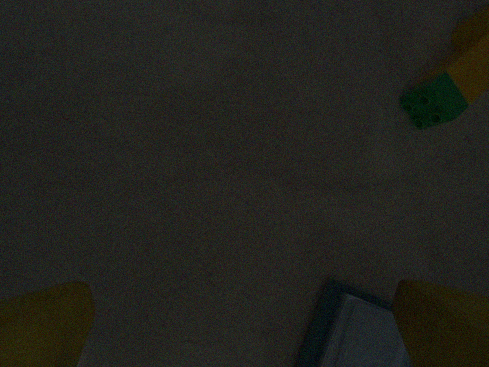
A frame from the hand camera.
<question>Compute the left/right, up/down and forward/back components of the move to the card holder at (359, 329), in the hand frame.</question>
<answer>right: 85 millimeters, down: 114 millimeters and forward: 77 millimeters</answer>
